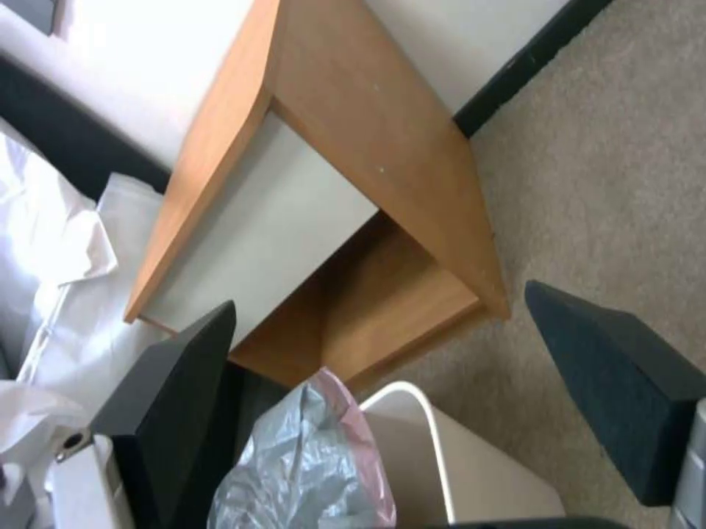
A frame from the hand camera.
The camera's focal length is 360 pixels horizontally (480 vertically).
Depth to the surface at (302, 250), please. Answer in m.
0.455

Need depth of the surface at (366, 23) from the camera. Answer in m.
0.573

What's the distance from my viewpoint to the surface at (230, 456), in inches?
25.6

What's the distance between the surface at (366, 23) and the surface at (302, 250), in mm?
313

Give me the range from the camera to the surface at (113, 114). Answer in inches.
28.1

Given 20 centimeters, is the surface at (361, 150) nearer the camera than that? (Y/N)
N

